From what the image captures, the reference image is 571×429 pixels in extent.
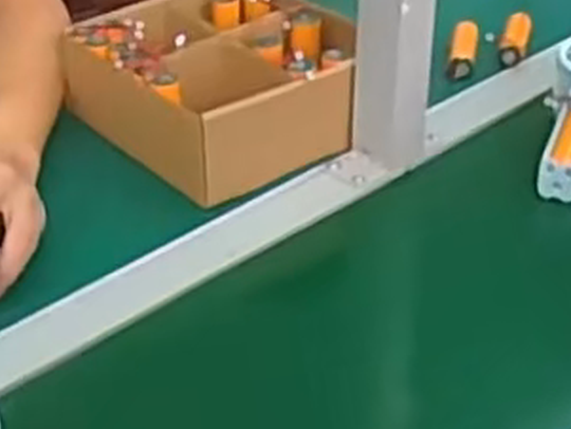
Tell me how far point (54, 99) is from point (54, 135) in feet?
0.093

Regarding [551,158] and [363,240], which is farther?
[363,240]

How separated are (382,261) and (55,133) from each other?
0.280 m

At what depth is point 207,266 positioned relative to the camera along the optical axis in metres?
0.726

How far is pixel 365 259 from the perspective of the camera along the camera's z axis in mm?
896

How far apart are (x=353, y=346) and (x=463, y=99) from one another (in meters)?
0.229

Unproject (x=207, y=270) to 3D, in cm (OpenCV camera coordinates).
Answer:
(-5.2, 3.7, 72.4)

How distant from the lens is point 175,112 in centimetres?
75.4

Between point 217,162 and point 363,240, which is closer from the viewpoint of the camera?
point 217,162

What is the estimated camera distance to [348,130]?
813mm

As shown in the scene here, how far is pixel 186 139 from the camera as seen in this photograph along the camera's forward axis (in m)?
0.746

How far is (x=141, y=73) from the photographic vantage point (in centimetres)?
78.3

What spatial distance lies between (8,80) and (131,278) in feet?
0.723

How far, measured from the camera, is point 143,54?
81.0 centimetres

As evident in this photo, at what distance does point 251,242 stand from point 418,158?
15.3cm

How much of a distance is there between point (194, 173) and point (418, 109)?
16.8 cm

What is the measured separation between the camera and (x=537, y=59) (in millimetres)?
951

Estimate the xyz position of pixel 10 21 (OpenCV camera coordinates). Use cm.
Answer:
(-22.8, -16.0, 89.5)

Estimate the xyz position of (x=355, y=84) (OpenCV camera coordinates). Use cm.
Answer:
(5.1, -9.4, 79.6)

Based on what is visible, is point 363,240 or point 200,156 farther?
point 363,240

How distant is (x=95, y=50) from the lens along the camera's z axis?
0.825 metres
